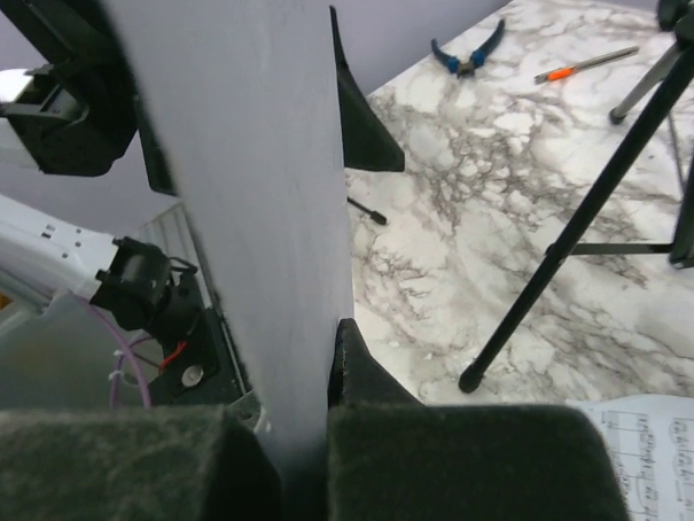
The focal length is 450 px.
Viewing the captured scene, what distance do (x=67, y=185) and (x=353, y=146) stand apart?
63.3 cm

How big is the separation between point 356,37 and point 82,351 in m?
0.663

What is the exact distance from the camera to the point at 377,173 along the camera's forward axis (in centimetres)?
65.3

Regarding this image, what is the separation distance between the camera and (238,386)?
0.517 metres

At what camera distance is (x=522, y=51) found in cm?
69.0

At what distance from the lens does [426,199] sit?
1.915 ft

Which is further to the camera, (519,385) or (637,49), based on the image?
(637,49)

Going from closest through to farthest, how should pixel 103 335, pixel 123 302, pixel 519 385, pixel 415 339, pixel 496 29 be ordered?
1. pixel 519 385
2. pixel 415 339
3. pixel 123 302
4. pixel 103 335
5. pixel 496 29

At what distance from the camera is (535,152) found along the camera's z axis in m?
0.557

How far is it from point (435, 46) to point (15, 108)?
64.2 cm

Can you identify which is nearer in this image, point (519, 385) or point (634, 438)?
point (634, 438)

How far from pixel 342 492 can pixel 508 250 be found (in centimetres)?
49.2

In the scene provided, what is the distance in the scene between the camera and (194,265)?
68.8 cm

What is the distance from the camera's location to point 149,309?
52.5 cm

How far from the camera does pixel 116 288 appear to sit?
0.493 m

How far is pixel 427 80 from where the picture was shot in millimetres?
743

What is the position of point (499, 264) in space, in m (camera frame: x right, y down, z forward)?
(0.165, 0.004, 0.481)

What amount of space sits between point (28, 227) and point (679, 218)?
60.2cm

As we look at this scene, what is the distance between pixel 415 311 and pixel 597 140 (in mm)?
302

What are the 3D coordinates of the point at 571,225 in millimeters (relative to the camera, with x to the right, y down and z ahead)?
(153, -24, 302)

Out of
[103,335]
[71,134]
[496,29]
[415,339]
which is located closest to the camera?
[71,134]

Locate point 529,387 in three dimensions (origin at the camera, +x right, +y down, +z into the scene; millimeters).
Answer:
(163, 113, 394)

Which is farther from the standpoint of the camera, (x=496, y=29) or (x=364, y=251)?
(x=496, y=29)
